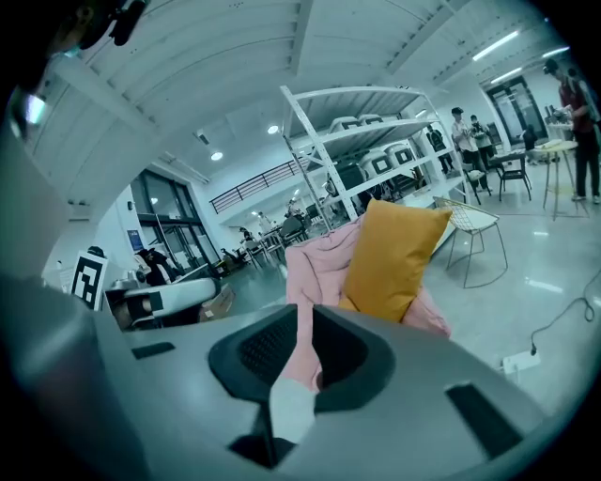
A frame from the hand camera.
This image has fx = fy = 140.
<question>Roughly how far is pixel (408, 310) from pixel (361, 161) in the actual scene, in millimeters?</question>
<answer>Roughly 1247 millimeters</answer>
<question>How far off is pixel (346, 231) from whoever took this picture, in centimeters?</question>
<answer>Roughly 83.2 centimeters</answer>
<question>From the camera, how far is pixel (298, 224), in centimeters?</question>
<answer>Roughly 280.5 centimeters</answer>
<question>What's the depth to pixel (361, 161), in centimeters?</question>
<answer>Roughly 116.7 centimeters</answer>
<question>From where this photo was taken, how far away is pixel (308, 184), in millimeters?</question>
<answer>Roughly 1425 millimeters</answer>
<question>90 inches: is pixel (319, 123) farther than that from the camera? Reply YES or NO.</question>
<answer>NO</answer>
